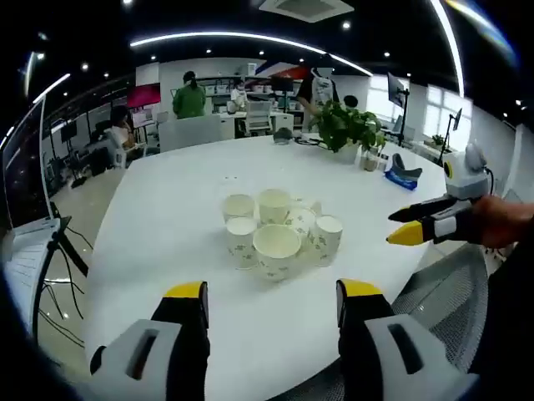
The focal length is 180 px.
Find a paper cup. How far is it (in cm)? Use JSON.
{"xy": [275, 200], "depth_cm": 36.7}
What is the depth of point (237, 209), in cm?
33.8
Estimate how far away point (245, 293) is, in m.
0.269
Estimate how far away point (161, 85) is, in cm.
334.8
